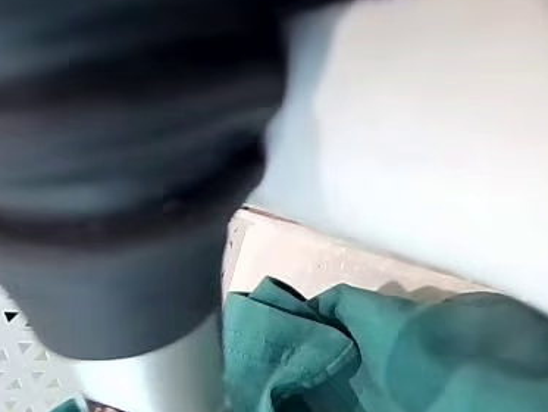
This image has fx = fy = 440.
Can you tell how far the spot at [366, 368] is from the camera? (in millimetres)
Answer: About 138 mm.
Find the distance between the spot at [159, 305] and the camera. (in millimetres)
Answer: 70 mm or so.
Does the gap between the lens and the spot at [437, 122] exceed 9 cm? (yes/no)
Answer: no
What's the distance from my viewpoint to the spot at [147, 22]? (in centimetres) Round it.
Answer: The depth is 4 cm.
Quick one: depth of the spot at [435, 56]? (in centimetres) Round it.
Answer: Approximately 5 cm.
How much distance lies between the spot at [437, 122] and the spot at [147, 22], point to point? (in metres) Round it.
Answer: 0.03 m or so.
